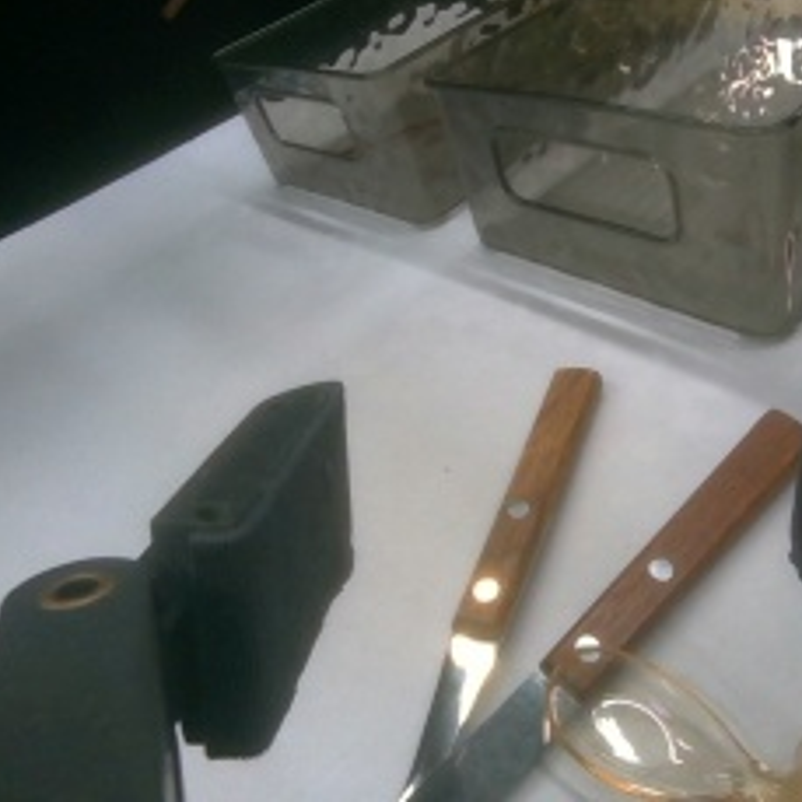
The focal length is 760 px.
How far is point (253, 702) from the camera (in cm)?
7.2
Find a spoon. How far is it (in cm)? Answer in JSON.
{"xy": [646, 737], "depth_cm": 16.8}
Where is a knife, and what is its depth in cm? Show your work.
Pixel: (677, 544)
Endpoints: (595, 601), (636, 639)
Apparent size = sqrt((636 - 595)**2 + (639 - 601)**2) = 56 px
True size ~ 1.3 cm
Distance from the camera = focal length * true size / apparent size = 760 * 1.3 / 56 = 17.6 cm
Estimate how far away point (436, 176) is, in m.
0.355
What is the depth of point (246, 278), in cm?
37.5
